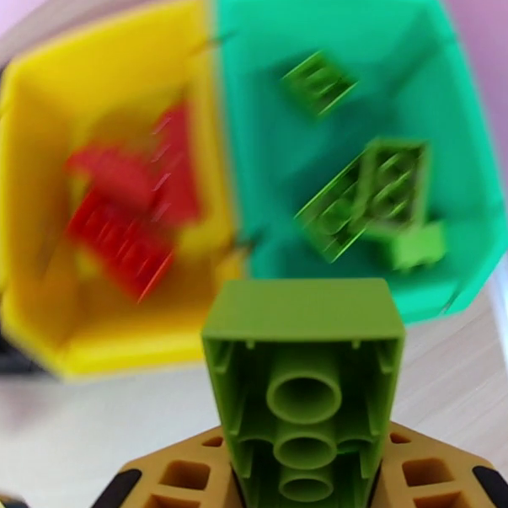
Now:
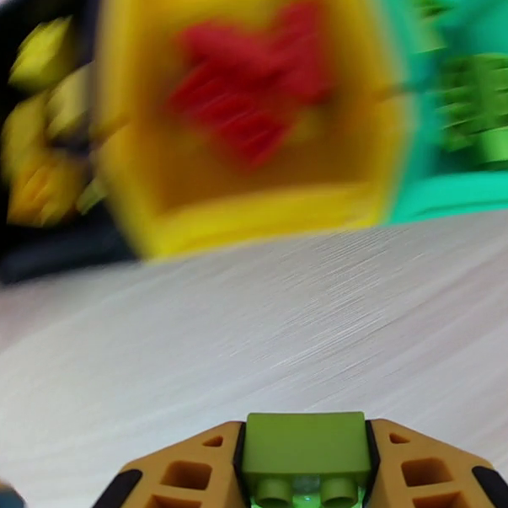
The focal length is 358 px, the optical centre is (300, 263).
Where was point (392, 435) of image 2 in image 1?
on the gripper
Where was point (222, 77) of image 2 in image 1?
[108, 205]
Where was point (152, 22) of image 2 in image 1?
[47, 144]
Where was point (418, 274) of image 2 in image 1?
hidden
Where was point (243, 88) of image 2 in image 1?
[126, 216]
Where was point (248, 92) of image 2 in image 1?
[130, 220]
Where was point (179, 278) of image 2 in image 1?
[100, 382]
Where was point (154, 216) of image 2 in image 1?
[55, 350]
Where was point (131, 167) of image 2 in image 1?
[24, 320]
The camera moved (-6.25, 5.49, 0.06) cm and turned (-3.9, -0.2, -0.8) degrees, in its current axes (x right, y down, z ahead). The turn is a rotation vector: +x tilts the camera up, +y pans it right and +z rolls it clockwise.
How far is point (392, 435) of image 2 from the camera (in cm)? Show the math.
Same point in image 1: it moves with the camera, so can't triangulate
Estimated depth ≈ 7.9 cm
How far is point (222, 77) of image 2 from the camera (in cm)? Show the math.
Same point in image 1: (108, 205)
Lens distortion: too large to triangulate
Estimated depth ≈ 16.8 cm
